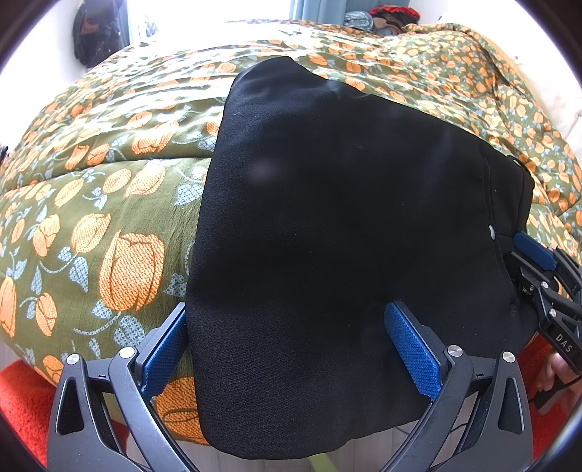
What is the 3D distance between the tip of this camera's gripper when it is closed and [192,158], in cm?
13.1

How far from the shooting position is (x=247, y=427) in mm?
64

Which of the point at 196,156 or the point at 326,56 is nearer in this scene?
the point at 196,156

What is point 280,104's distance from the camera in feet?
0.393

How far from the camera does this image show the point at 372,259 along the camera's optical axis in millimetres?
106

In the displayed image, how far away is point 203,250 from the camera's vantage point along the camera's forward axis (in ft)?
0.305

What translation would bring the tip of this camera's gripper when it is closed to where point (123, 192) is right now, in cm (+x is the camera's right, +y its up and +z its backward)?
(-12.3, 7.0, -0.2)

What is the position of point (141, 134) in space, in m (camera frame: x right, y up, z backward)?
(-0.146, 0.106, -0.170)

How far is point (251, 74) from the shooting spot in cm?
13.5

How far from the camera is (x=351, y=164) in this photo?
11.2 cm

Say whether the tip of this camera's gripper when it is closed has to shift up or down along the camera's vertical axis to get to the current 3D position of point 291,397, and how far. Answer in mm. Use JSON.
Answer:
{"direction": "down", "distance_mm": 28}

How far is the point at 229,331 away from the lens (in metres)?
0.084

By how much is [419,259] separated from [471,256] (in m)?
0.044

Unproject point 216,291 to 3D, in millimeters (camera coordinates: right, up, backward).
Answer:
(-30, -22, -90)

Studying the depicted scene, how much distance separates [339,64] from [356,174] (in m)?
0.405

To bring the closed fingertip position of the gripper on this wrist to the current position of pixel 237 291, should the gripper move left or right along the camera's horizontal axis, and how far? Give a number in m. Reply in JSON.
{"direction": "left", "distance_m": 0.021}

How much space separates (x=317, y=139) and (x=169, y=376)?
13.6cm

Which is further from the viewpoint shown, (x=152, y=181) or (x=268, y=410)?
(x=152, y=181)

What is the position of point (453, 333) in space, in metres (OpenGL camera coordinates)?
(0.091, -0.052, -0.091)

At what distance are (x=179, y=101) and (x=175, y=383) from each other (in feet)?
0.897

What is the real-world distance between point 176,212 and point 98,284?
0.068m

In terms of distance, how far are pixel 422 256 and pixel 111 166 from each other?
0.249 meters

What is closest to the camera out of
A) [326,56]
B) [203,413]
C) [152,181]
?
[203,413]

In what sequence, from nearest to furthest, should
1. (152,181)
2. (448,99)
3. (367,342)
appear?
1. (367,342)
2. (152,181)
3. (448,99)

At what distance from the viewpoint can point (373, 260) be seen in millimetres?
106

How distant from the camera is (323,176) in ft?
0.351

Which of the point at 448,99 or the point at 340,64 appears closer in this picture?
the point at 340,64
